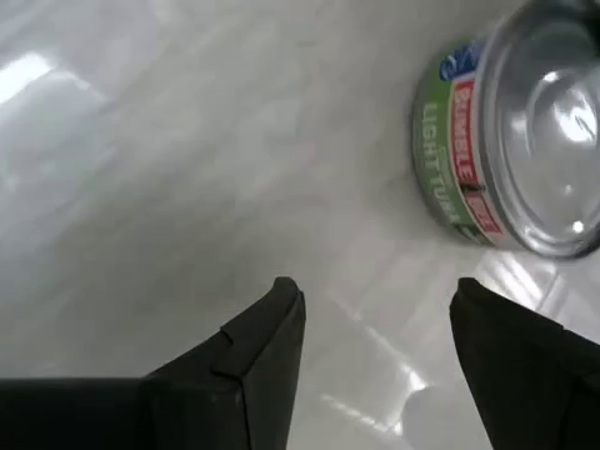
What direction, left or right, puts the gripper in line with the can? right
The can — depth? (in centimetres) 11.9
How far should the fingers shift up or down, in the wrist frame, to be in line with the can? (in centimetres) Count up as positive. +4.7
